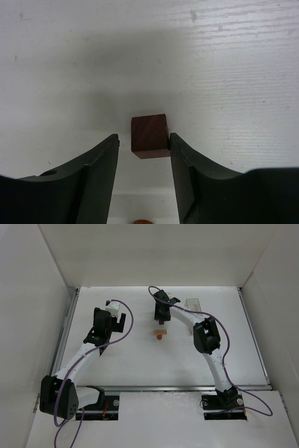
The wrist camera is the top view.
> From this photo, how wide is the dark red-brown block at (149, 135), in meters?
0.030 m or so.
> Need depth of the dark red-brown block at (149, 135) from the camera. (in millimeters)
145 mm or so.
